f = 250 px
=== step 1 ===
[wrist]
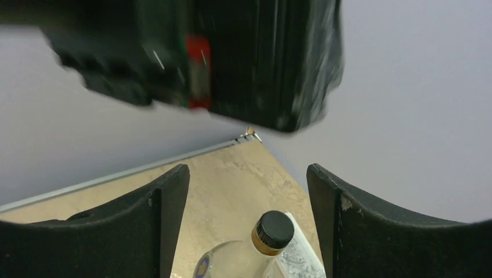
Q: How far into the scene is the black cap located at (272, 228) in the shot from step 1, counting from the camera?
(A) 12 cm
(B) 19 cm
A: B
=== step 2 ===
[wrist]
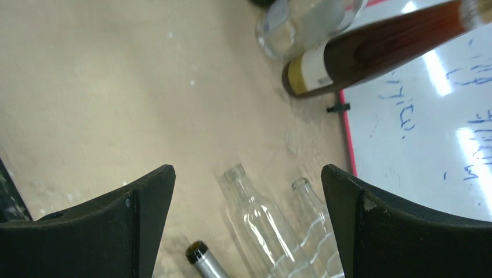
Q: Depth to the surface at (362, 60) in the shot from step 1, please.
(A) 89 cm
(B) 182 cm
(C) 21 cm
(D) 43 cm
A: D
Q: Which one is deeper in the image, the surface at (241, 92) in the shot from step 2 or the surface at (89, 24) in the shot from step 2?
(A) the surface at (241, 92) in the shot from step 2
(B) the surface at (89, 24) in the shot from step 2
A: A
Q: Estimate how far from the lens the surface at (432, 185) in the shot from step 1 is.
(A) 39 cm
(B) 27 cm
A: A
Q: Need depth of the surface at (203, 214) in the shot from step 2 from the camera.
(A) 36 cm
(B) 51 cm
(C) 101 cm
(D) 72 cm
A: A
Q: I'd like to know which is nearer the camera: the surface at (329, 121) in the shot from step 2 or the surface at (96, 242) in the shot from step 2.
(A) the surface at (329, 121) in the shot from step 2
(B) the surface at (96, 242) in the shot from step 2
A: B
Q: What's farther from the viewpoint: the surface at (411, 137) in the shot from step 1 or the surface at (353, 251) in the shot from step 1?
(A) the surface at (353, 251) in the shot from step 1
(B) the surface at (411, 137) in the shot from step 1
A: B
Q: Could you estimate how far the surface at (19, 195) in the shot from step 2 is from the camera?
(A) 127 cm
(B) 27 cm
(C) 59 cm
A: B
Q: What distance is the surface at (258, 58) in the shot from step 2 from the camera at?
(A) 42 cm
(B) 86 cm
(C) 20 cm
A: A
